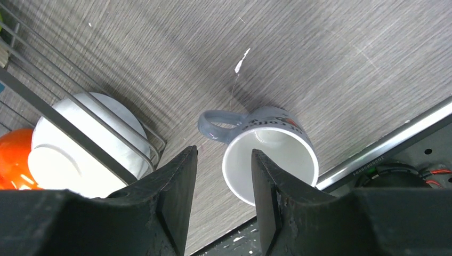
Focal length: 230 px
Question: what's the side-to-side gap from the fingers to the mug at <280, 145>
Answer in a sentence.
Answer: The side offset from the fingertips to the mug at <280, 145> works out to 5.9 centimeters to the right.

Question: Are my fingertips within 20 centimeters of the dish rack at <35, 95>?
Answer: Yes.

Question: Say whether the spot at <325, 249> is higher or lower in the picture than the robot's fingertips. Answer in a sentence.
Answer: The spot at <325, 249> is lower in the picture.

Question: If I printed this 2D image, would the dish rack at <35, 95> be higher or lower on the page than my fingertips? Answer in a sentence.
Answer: In the 2D image, the dish rack at <35, 95> appears higher than the fingertips.

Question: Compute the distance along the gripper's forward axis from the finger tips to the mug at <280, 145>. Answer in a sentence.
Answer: The fingertips would draw level with the mug at <280, 145> after a forward move of 6.0 centimeters.

